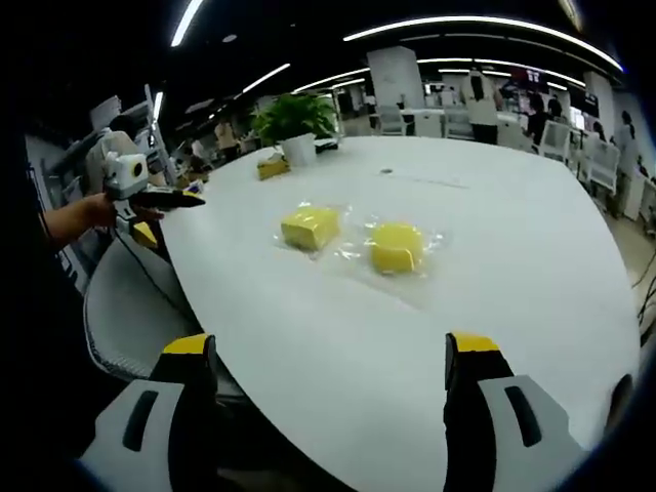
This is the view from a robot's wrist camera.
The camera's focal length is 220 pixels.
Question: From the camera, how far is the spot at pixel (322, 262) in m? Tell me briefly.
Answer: 0.331 metres from the camera.

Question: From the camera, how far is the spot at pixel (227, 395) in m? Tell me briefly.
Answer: About 0.172 metres.

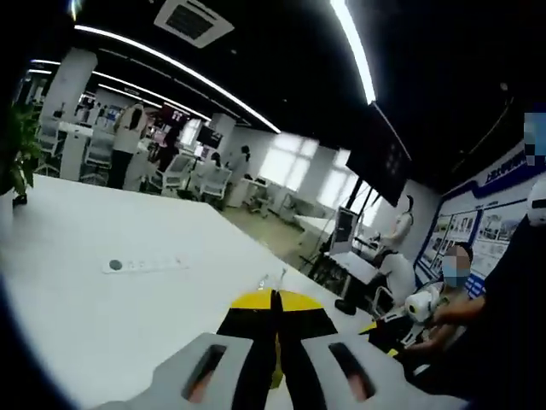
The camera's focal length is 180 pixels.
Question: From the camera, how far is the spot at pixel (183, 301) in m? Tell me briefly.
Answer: 0.345 metres from the camera.

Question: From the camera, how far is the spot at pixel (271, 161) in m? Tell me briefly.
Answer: About 5.764 metres.

